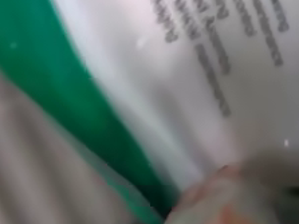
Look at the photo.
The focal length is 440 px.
Report the depth value at the green-and-white pouch @ (217, 64). Answer in inches.
Answer: That's 3.2 inches.
More than 7 inches between the camera and point (173, 168)? True or false?
Answer: False.
Now determine: point (209, 164) or point (6, 149), which is farther from the camera?
Answer: Point (6, 149) is further away.
Report the point-to-point distance between the green-and-white pouch @ (217, 64) and point (6, 149). Answer in inches.
Answer: Estimated: 2.1 inches.
Say which is more distant from the camera: point (67, 183) or point (225, 97).
Answer: Point (67, 183) is further.
Are the camera and point (260, 33) separated by more than 1.5 inches? True or false?
Answer: True.
distance camera point (8, 130)
Answer in inches.
Answer: That's 4.2 inches.
What is the true 3D distance from point (173, 168) to point (8, 130) (inches)?
Answer: Somewhere around 1.5 inches.
